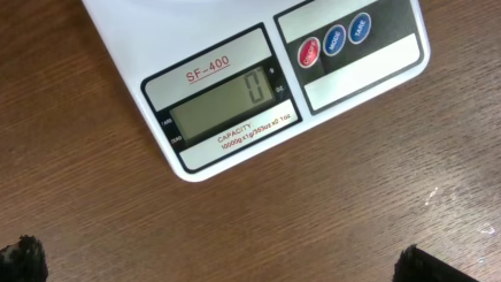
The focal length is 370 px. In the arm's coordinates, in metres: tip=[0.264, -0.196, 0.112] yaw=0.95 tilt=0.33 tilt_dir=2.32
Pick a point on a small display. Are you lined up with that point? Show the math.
Small display: at (243, 96)
Where the gripper would land: (211, 171)
Error right in the image ≈ 0.016 m
Error up in the image ≈ 0.040 m
Image right, in the arm's axes = (cos(yaw), sin(yaw)) = (cos(0.95), sin(0.95)) = (0.582, 0.813)
Image up, in the arm's axes = (-sin(yaw), cos(yaw)) = (-0.813, 0.582)
Move = error right × image right + error up × image up = 0.016 × (0.582, 0.813) + 0.040 × (-0.813, 0.582) = (-0.023, 0.036) m
New position = tip + move = (0.264, -0.196) + (-0.023, 0.036) = (0.241, -0.160) m
Length of the move = √((-0.023)² + 0.036²) = 0.043 m
Lined up (within 0.02 m)? 0.043 ≥ 0.02, so no
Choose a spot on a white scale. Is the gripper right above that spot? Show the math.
White scale: at (261, 27)
Where the gripper would land: (211, 171)
Error right in the image ≈ 0.024 m
Error up in the image ≈ 0.073 m
Image right, in the arm's axes = (cos(yaw), sin(yaw)) = (cos(0.95), sin(0.95)) = (0.582, 0.813)
Image up, in the arm's axes = (-sin(yaw), cos(yaw)) = (-0.813, 0.582)
Move = error right × image right + error up × image up = 0.024 × (0.582, 0.813) + 0.073 × (-0.813, 0.582) = (-0.045, 0.062) m
New position = tip + move = (0.264, -0.196) + (-0.045, 0.062) = (0.219, -0.134) m
Length of the move = √((-0.045)² + 0.062²) = 0.077 m
Lined up (within 0.02 m)? 0.077 ≥ 0.02, so no
